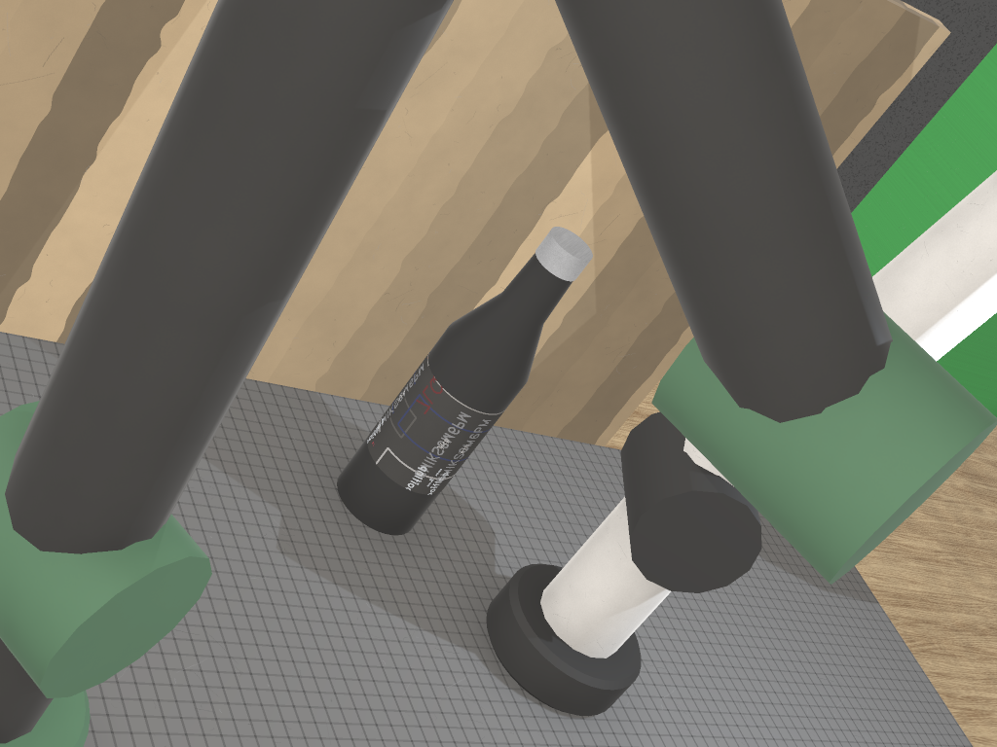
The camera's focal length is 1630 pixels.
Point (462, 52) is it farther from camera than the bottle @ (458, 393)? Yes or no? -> yes
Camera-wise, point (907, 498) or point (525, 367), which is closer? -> point (907, 498)
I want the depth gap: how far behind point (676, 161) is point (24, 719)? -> 20.3cm
